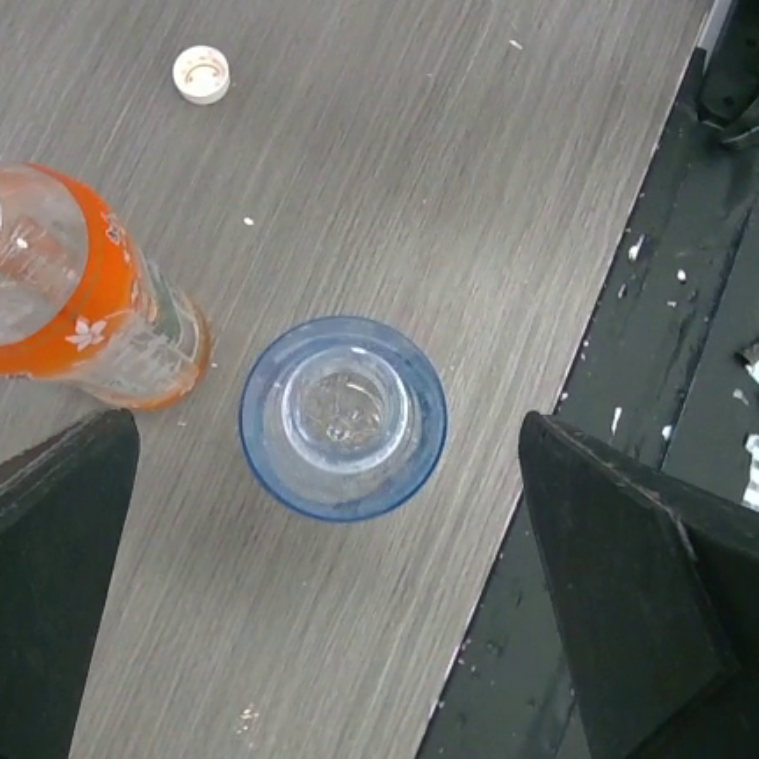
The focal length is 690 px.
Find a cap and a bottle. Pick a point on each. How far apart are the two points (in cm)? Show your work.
Cap: at (202, 78), depth ≈ 38.9 cm
Bottle: at (18, 267), depth ≈ 17.4 cm
Gap across the image ≈ 13.0 cm
Depth gap = 38.9 − 17.4 = 21.5 cm
Total distance = √(gap across the image² + depth gap²) = √(13.0² + 21.5²) = 25.1 cm
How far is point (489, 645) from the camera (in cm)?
34.1
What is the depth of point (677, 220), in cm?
38.2
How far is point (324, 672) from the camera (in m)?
0.338
